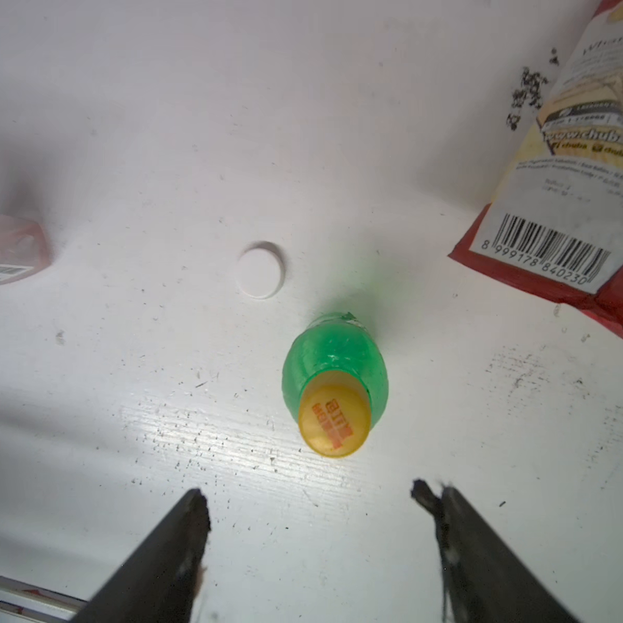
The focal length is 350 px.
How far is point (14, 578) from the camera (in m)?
0.319
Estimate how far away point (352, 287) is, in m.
0.295
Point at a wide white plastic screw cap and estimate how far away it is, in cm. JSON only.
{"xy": [260, 267], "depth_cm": 28.9}
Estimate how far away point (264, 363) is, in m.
0.301
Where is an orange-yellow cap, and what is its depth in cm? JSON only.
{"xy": [333, 411], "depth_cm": 13.7}
